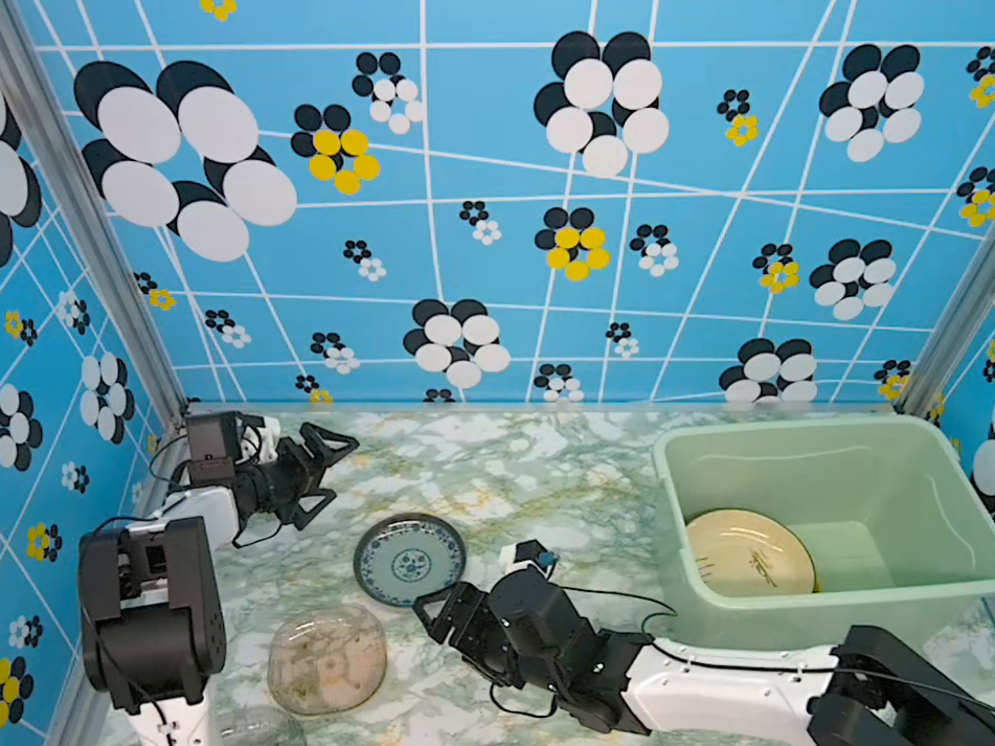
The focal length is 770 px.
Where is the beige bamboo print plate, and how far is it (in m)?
(738, 550), 1.013 m
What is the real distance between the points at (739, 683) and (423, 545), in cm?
57.3
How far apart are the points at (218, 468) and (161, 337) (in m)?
0.417
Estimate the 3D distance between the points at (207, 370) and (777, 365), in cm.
89.9
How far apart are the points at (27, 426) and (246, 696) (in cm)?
40.9
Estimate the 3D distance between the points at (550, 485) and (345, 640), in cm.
36.9
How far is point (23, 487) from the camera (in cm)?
91.2
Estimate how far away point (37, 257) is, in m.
0.917
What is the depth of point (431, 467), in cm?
115.8
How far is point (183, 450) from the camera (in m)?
1.205
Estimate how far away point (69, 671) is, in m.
0.994
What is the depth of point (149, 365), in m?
1.181
